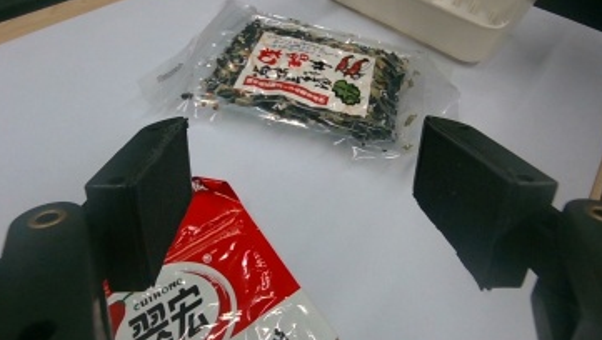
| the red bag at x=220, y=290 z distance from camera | 21.9 centimetres |
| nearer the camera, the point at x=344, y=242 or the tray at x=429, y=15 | The point at x=344, y=242 |
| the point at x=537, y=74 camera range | 41.8 centimetres |
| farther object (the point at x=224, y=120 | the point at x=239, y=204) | The point at x=224, y=120 |
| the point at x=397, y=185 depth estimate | 29.1 centimetres |
